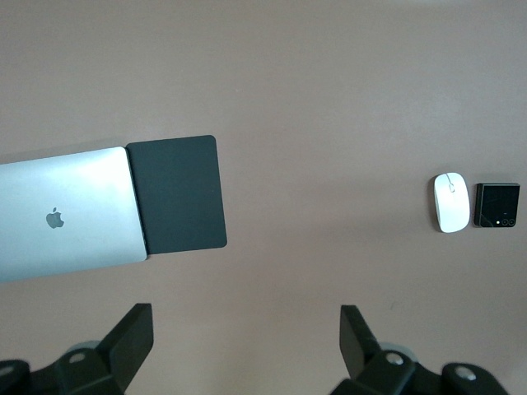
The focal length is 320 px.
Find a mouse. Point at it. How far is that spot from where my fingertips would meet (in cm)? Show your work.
Where the fingertips would meet: pixel (246, 321), depth ≈ 16.4 cm
Mouse: pixel (453, 205), depth ≈ 58.4 cm
Ahead = object depth - fingertip depth = 58.4 - 16.4 = 42.0 cm
Right of the fingertips ≈ 35.5 cm
Down from the fingertips ≈ -5.4 cm
Straight-line distance = sqrt(ahead^2 + right^2 + down^2) = sqrt(42.0^2 + 35.5^2 + (-5.4)^2) = 55.3 cm
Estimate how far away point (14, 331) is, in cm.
60.7
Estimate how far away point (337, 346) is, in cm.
63.5
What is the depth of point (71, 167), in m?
0.563
